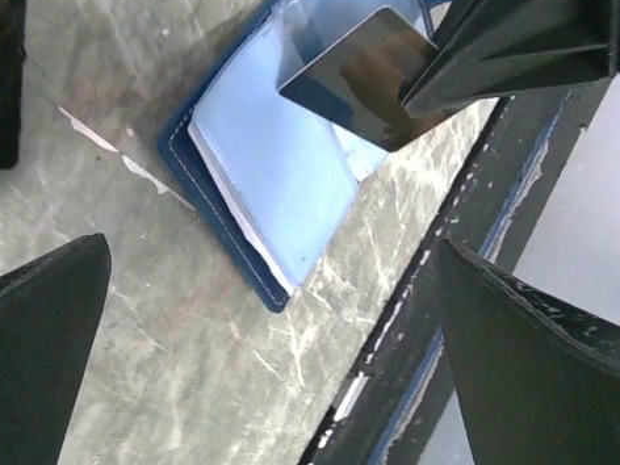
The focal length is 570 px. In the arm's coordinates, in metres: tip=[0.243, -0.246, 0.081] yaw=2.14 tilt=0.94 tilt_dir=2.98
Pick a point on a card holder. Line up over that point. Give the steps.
Card holder: at (268, 167)
Going straight down, the gripper lands at: (137, 194)
Gap right in the picture ≈ 0.051 m
Gap up in the picture ≈ 0.005 m
Picture right, in the arm's axes = (cos(yaw), sin(yaw)) = (cos(2.14), sin(2.14)) = (-0.539, 0.842)
Picture up, in the arm's axes = (-sin(yaw), cos(yaw)) = (-0.842, -0.539)
Move = gap right · picture right + gap up · picture up = 0.051 · (-0.539, 0.842) + 0.005 · (-0.842, -0.539) = (-0.032, 0.040) m
Target = tip + move = (0.243, -0.246) + (-0.032, 0.040) = (0.211, -0.206) m
Length of the move = √((-0.032)² + 0.040²) = 0.051 m
Lined up before moving (within 0.02 m)? 0.051 ≥ 0.02, so no
